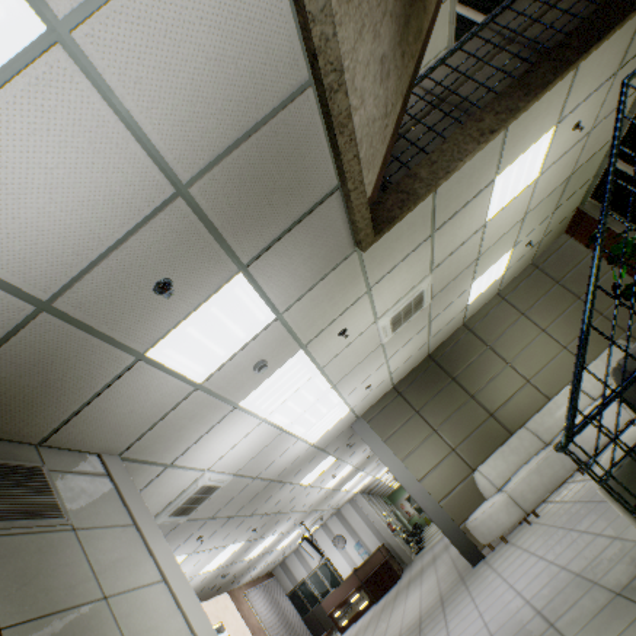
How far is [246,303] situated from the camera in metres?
3.87

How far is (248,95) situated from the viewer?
244 cm

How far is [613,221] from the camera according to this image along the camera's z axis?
9.21m

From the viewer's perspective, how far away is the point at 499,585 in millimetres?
6245

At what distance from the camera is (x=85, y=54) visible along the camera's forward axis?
1786 mm

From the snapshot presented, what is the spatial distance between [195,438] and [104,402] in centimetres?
179

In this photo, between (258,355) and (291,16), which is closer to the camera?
(291,16)

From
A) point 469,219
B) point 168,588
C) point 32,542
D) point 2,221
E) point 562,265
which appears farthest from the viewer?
point 562,265

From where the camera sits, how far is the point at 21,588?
7.74 ft

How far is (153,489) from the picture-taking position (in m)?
5.33

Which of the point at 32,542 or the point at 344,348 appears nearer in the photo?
the point at 32,542

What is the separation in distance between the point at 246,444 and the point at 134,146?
4.92m

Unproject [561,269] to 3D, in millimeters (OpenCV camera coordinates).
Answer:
(5071, -1023, 10168)

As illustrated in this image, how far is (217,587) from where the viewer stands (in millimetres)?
13516

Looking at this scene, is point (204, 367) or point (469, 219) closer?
point (204, 367)

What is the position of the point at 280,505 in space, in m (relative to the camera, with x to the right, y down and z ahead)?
(-0.93, 4.42, 11.05)

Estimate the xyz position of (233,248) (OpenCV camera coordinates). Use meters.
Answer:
(-0.61, -0.50, 3.24)

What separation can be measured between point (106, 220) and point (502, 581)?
6574 millimetres

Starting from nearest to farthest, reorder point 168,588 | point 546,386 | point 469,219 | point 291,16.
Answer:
point 291,16 → point 168,588 → point 469,219 → point 546,386

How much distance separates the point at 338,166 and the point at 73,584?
318 centimetres

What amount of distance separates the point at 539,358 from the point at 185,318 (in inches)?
324

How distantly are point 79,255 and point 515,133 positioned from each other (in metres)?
4.61

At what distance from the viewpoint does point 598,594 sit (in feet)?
12.6
